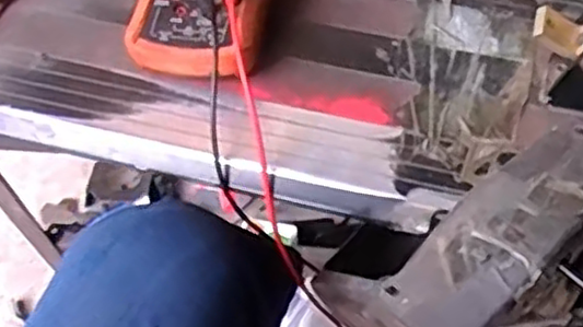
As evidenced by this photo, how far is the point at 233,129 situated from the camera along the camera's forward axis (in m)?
0.492

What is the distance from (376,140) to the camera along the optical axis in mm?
460

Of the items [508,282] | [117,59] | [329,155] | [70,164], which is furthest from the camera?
[70,164]

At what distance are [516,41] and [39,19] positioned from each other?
0.333 metres

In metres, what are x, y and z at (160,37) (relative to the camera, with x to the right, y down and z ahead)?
(-0.083, -0.080, 0.475)

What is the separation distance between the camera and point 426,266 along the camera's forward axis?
41.2 cm

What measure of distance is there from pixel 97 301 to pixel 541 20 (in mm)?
299

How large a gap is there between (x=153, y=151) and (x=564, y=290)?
10.41 inches

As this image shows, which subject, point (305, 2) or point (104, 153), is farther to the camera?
point (305, 2)

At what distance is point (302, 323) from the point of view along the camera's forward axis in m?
0.850

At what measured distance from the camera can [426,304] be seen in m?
0.402

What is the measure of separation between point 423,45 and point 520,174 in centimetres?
12.4

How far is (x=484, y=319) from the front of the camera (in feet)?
1.276

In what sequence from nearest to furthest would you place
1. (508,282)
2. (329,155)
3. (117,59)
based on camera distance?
(508,282), (329,155), (117,59)

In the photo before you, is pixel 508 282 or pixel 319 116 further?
pixel 319 116

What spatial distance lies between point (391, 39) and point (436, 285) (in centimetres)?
18.4

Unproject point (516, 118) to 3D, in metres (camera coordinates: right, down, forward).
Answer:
(0.143, -0.028, 0.462)

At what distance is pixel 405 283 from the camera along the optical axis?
1.356 feet

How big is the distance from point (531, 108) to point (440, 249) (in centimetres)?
12.1

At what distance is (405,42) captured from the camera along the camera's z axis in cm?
50.4

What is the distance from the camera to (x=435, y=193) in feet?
1.426

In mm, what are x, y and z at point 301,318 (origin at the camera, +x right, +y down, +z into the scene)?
(12, 174, 850)

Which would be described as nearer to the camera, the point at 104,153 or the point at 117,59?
the point at 104,153
